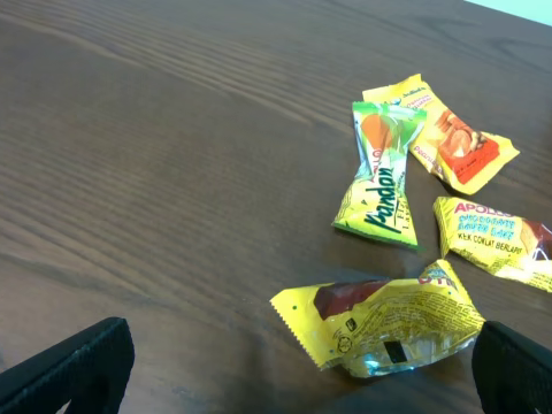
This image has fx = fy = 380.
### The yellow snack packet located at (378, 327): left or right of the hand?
Right.

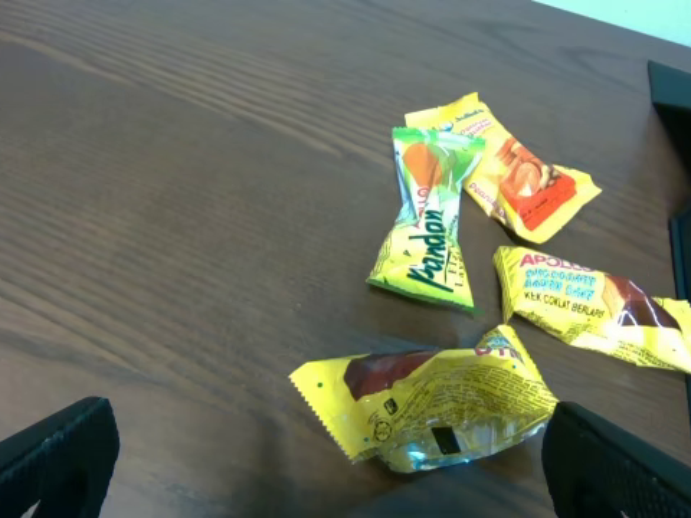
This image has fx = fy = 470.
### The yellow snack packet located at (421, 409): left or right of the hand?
Right.

